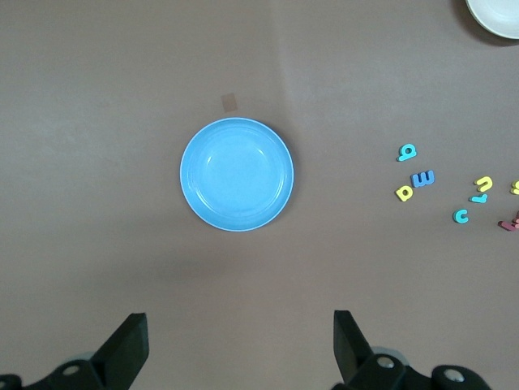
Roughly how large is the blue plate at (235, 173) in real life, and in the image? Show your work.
Actual size ~ 19.9 cm
Opposite edges: (236, 117), (236, 231)
Apparent size = 231 - 117 = 114 px
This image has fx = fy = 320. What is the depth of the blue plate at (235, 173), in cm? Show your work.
Distance from the camera = focal length * actual size / apparent size = 320 * 19.9 / 114 = 55.9 cm
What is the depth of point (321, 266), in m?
0.592
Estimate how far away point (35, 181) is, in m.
0.584
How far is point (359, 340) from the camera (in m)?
0.119
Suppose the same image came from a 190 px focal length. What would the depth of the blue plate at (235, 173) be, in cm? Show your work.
Distance from the camera = focal length * actual size / apparent size = 190 * 19.9 / 114 = 33.2 cm
